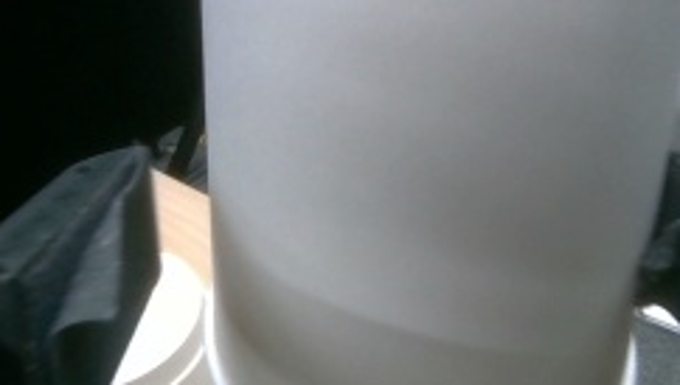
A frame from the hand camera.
[INFO] deeper of the surface at (167, 358) and the surface at (15, 383): surface at (167, 358)
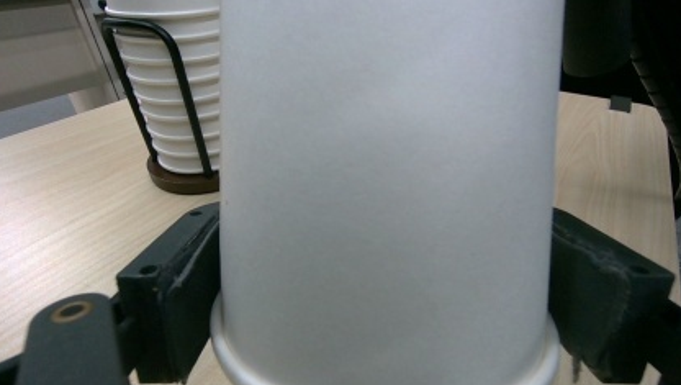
[INFO] deeper of the surface at (76, 72) and the surface at (295, 82): surface at (76, 72)
